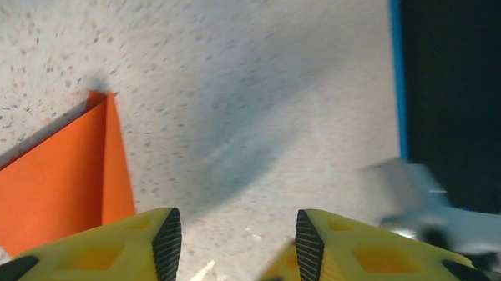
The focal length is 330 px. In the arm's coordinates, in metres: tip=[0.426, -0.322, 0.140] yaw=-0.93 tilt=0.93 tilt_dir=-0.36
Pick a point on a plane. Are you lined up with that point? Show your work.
Plane: pixel (58, 180)
Going straight down, the gripper lands at: (73, 164)
Gap right in the image ≈ -0.007 m
Gap up in the image ≈ -0.007 m
Image right, in the arm's axes = (cos(yaw), sin(yaw)) = (cos(-0.93), sin(-0.93)) = (0.598, -0.802)
Image up, in the arm's axes = (-sin(yaw), cos(yaw)) = (0.802, 0.598)
Move = gap right * image right + gap up * image up = -0.007 * (0.598, -0.802) + (-0.007) * (0.802, 0.598) = (-0.010, 0.001) m
New position = tip + move = (0.426, -0.322) + (-0.010, 0.001) = (0.416, -0.321) m
Distance to move = sqrt((-0.010)^2 + 0.001^2) = 0.010 m
Lined up (within 0.02 m)? 0.010 < 0.02, so yes
